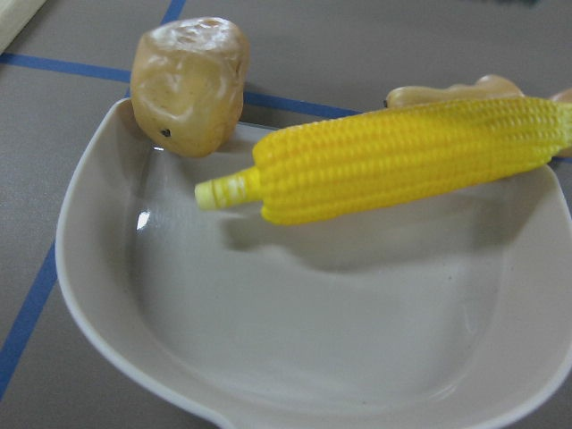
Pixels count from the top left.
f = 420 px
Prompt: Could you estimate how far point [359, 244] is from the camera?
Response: It's roughly 22.0 cm from the lens.

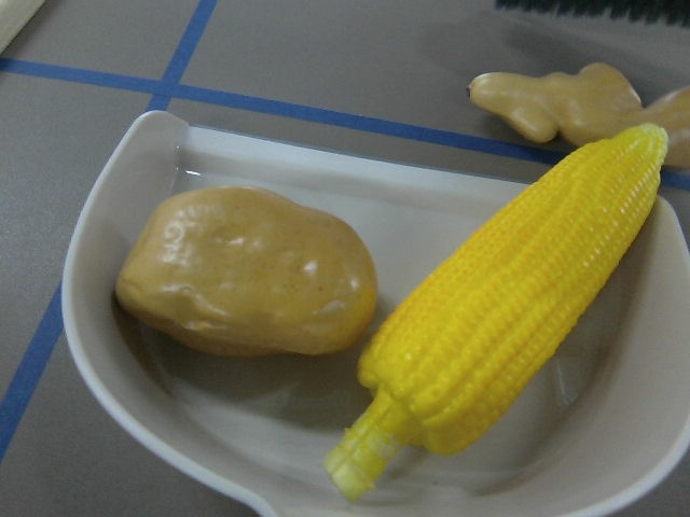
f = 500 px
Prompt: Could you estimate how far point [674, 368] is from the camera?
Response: It's roughly 16.5 cm from the lens.

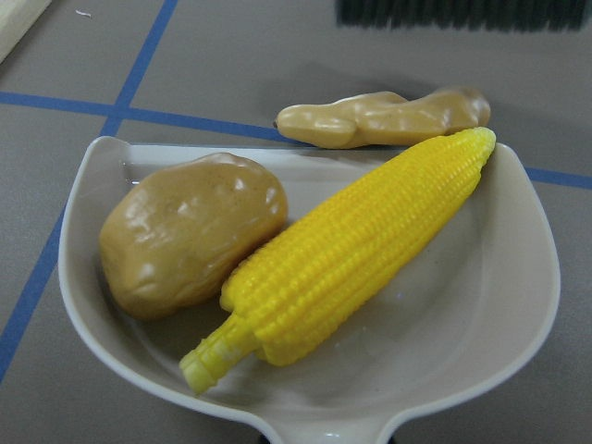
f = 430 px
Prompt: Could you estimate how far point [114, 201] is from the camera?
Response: It's roughly 23.8 cm from the lens.

